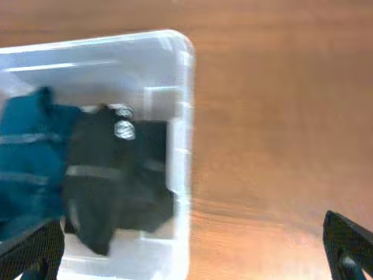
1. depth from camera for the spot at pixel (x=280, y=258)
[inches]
About 13.9 in.
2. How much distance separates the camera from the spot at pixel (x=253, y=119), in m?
The camera is 0.394 m from the spot at pixel (x=253, y=119).
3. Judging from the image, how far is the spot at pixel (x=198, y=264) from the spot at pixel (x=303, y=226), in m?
Best guess: 0.160 m.
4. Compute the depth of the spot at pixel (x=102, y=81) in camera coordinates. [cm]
Looks like 41.0 cm.
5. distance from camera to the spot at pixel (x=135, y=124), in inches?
Maybe 13.9 in.
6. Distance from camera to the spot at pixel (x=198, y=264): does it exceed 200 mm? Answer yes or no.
Yes
